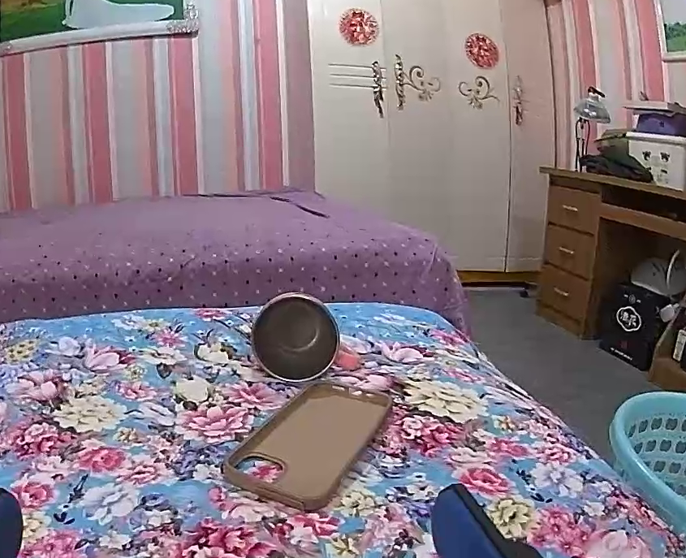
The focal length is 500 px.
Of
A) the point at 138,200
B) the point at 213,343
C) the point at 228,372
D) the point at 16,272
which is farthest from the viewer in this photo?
the point at 138,200

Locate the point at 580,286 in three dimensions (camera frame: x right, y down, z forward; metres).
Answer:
(1.119, -0.003, 2.160)

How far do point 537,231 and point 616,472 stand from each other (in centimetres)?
289.6

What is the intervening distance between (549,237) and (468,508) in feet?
8.253

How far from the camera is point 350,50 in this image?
8.037 feet

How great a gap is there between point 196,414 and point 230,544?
5.96 inches

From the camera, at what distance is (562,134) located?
9.588 feet

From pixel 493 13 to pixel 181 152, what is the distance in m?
2.106

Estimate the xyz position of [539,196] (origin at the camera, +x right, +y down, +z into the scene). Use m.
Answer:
(1.244, -0.532, 2.958)

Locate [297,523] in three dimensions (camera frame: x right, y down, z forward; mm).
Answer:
(-21, 136, 257)

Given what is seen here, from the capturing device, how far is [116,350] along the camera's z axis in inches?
18.29

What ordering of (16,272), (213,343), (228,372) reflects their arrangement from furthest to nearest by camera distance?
(16,272), (213,343), (228,372)

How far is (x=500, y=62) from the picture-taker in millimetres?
2723

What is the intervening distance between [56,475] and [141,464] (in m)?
0.061

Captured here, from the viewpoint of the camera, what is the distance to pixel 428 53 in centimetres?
257.9

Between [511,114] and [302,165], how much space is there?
1.299m

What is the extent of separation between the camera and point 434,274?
4.093ft

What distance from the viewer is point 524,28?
2738 mm

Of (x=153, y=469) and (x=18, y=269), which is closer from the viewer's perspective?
(x=153, y=469)

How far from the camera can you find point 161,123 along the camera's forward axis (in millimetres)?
2802

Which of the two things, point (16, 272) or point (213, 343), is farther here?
point (16, 272)

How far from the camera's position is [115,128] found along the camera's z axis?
2715mm
